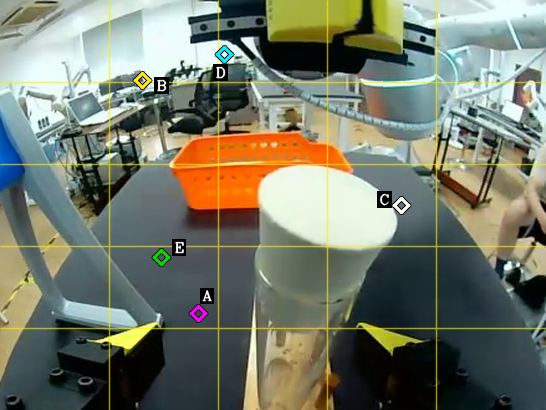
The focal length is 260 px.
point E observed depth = 344 millimeters
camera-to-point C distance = 453 millimeters
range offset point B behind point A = 4327 millimeters
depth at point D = 4398 millimeters
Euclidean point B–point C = 5713 millimeters
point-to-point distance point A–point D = 5178 millimeters
